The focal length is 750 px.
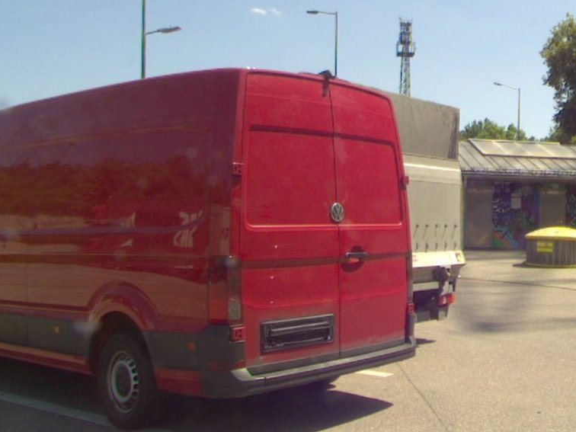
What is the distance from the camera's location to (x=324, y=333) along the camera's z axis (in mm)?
5503

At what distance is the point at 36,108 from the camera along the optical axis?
7311 millimetres

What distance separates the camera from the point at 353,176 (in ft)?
18.8

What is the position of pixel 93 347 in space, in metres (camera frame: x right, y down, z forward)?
(-1.42, 0.96, 6.18)

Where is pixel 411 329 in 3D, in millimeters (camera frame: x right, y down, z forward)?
(995, 883, 6003)

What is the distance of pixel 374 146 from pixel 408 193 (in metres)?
0.58

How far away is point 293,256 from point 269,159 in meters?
0.66

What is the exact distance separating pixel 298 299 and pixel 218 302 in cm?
58

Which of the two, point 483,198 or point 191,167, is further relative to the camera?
point 483,198

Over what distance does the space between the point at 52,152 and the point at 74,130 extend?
355 mm

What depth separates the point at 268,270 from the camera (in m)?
5.20

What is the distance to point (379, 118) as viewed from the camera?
19.6 ft

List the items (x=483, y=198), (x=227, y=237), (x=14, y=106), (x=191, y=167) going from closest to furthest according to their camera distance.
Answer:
1. (x=227, y=237)
2. (x=191, y=167)
3. (x=14, y=106)
4. (x=483, y=198)

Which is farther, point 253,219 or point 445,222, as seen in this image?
point 445,222

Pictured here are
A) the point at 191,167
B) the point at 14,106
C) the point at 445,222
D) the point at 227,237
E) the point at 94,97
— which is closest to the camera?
the point at 227,237

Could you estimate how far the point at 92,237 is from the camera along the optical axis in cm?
622

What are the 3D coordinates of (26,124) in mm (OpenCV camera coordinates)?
(-2247, -785, 7362)

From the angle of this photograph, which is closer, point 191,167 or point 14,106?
point 191,167

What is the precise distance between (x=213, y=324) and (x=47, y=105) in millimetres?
3011

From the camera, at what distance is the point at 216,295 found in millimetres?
4930

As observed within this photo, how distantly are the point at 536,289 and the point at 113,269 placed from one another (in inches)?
458

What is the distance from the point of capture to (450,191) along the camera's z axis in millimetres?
9150

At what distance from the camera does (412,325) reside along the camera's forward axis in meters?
6.08
